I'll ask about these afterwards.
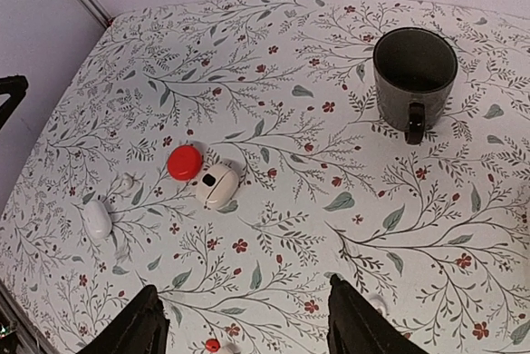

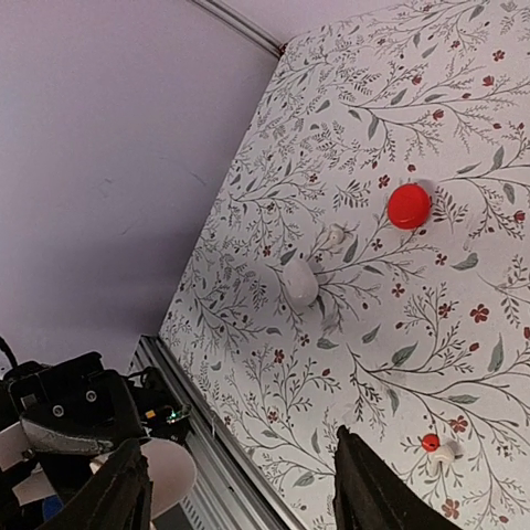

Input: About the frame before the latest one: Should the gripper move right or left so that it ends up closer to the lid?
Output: left
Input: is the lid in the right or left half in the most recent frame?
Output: right
